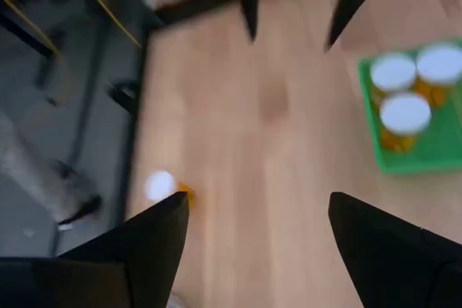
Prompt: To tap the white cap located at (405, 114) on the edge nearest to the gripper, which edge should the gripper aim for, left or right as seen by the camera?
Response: left

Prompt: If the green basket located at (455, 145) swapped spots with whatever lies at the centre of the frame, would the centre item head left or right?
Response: right

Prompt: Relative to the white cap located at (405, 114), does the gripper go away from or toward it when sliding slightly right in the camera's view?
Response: toward

